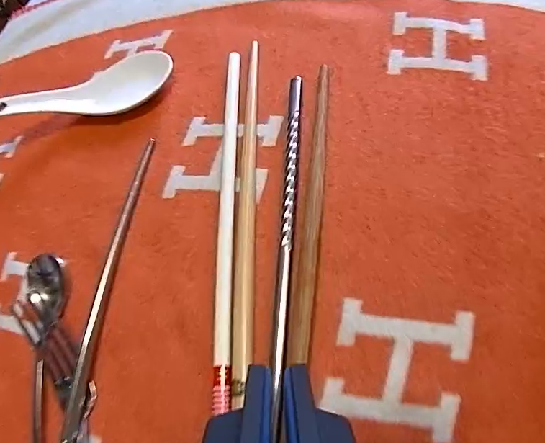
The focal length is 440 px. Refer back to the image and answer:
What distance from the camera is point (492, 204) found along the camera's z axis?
14.9cm

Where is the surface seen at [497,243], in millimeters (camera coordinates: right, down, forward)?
(80, 6, 143)

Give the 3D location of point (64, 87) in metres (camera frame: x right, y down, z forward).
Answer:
(-0.134, -0.089, 0.254)

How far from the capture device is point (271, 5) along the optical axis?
9.10 inches

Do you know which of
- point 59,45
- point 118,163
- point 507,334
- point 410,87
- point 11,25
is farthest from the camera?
point 11,25

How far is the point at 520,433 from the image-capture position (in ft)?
0.37

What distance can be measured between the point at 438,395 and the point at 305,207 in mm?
84

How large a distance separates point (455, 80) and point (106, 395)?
0.654 feet

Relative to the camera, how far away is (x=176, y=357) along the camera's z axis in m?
0.16

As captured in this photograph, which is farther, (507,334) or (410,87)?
(410,87)

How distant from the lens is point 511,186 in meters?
0.15

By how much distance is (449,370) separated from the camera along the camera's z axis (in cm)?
13.0

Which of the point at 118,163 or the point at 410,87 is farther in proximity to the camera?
the point at 118,163

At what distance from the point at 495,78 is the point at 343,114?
73 mm

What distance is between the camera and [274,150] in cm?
18.5

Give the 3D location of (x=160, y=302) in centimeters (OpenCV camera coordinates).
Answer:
(-4.5, 3.2, 16.9)

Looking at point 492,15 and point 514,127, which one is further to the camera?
point 492,15

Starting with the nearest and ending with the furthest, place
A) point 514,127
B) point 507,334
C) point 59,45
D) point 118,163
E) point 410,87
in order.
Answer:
point 507,334 < point 514,127 < point 410,87 < point 118,163 < point 59,45

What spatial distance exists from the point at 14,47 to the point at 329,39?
278 millimetres

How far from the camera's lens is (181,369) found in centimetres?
15.4

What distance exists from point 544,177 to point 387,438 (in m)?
0.11

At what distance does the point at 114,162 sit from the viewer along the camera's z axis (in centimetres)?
20.9

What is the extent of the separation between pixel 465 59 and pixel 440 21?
2.9 cm
